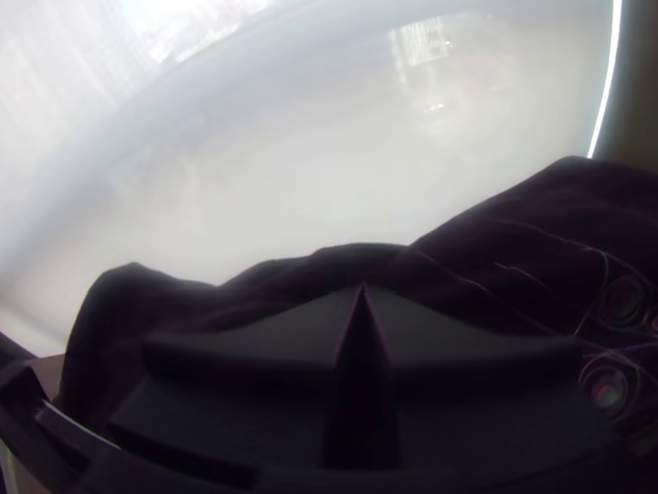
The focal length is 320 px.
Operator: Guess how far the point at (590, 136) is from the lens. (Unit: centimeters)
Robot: approximately 36.8 centimeters
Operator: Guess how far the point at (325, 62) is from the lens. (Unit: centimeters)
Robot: approximately 25.3 centimeters
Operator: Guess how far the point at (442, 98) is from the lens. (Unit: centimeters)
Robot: approximately 29.5 centimeters
